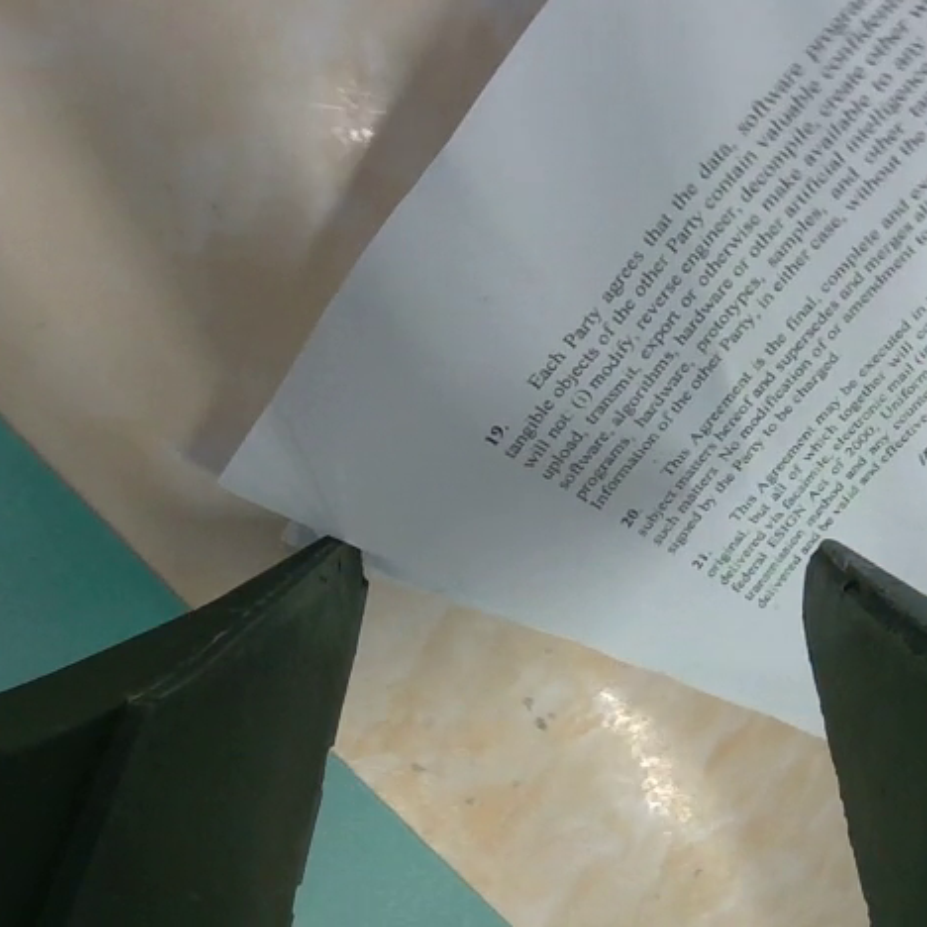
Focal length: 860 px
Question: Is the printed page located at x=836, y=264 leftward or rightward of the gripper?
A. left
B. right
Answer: B

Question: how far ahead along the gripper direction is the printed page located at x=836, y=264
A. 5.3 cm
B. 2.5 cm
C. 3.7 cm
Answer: A

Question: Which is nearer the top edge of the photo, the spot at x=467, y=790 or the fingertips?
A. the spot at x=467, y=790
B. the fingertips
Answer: B

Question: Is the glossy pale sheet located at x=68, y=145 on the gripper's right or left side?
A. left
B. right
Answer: A

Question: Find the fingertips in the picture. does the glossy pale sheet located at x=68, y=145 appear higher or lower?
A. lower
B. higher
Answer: B

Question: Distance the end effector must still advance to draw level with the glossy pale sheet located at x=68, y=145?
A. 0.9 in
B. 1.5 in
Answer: A

